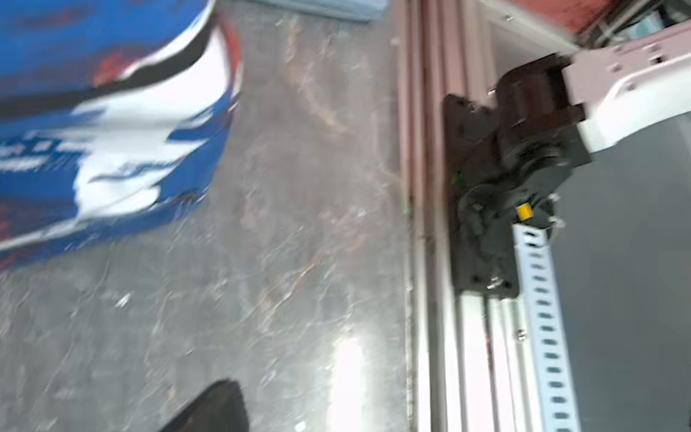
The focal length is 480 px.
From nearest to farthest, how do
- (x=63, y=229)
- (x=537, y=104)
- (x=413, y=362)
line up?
1. (x=63, y=229)
2. (x=537, y=104)
3. (x=413, y=362)

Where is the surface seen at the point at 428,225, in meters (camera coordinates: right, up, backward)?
(0.076, -0.007, -0.437)

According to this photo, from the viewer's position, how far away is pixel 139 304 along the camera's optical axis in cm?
33.8

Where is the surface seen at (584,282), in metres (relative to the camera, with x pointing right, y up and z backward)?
(0.251, -0.068, -0.482)

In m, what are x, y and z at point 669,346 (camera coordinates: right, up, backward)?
(0.358, -0.140, -0.496)

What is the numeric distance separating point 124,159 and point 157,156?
1.2 centimetres

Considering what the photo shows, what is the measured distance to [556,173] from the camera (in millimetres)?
352

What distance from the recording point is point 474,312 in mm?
420

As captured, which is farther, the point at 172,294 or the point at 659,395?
the point at 659,395

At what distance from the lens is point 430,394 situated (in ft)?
1.258

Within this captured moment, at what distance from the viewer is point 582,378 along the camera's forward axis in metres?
0.435

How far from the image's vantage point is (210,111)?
0.217 metres

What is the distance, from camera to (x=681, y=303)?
20.88 inches

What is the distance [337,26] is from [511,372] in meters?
0.344

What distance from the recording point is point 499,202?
40.5 centimetres

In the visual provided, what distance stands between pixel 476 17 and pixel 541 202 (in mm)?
252

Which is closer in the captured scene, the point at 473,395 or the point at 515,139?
the point at 515,139

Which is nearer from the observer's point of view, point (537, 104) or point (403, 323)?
point (537, 104)

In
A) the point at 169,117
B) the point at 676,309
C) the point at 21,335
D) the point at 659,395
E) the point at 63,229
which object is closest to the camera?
the point at 169,117

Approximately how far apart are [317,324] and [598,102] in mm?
249

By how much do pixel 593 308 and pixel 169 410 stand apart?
377 millimetres

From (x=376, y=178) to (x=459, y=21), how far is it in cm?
26.1

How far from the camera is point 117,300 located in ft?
1.097
